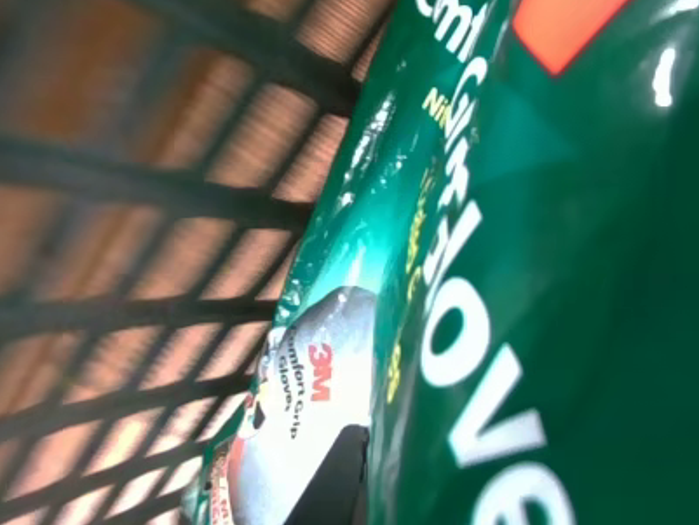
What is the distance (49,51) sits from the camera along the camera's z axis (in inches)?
3.44

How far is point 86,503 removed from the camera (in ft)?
0.63

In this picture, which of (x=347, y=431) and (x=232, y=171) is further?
(x=232, y=171)

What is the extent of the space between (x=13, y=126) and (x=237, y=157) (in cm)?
4.7

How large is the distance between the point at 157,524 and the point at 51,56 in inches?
8.02

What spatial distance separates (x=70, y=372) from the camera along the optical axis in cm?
14.3

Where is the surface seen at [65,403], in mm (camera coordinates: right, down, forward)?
(-72, 36, 150)

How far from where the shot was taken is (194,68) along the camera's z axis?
0.349 feet

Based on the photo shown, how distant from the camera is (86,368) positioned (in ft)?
0.48

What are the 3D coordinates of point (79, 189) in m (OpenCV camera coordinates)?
(-0.049, -0.013, 0.108)

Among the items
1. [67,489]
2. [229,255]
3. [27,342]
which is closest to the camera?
[27,342]

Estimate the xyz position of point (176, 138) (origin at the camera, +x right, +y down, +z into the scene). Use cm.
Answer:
(-3.4, -2.5, 11.5)

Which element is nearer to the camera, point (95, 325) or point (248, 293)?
point (95, 325)

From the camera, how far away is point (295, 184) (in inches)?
5.92

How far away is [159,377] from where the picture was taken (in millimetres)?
172

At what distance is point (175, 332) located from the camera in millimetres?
161

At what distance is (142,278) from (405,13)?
85 mm

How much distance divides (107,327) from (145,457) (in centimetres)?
7.8

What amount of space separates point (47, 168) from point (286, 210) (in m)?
0.07

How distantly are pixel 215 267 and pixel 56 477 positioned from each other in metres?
0.08

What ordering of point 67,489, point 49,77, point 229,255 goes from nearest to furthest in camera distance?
point 49,77 → point 229,255 → point 67,489

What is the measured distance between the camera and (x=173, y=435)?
201 mm

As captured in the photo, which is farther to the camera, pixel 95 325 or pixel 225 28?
pixel 95 325
